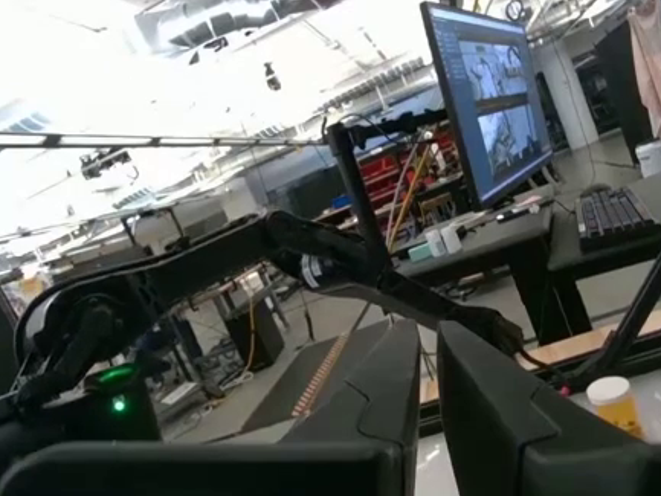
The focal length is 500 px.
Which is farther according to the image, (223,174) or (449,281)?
(223,174)

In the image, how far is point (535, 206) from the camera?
48.41 inches

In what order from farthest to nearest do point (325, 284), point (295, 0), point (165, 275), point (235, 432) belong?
1. point (295, 0)
2. point (235, 432)
3. point (325, 284)
4. point (165, 275)

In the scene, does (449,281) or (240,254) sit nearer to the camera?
(240,254)

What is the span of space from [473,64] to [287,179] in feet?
13.251

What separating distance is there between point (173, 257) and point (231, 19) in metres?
3.987

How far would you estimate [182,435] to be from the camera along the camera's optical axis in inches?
148.61

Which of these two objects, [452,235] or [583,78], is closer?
[452,235]

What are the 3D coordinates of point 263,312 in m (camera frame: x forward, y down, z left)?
(4.691, 0.599, 0.612)

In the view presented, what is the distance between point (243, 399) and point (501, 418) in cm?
413.9

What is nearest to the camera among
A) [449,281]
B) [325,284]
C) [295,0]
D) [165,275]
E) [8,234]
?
[165,275]

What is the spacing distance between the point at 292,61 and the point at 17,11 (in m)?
2.128

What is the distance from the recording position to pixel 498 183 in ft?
3.432

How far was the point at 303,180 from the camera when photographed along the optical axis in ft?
16.111

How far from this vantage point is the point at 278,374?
4181 mm

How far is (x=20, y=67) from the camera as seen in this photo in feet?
12.147

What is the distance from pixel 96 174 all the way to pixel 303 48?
2.279m

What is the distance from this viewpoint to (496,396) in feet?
0.222

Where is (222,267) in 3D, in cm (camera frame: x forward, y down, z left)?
(42.3, 1.7, 8.9)

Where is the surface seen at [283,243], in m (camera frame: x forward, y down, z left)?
(0.464, -0.004, 0.042)

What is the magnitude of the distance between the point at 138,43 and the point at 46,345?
4176 mm

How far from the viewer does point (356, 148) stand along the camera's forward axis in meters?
1.208

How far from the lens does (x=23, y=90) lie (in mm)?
3839
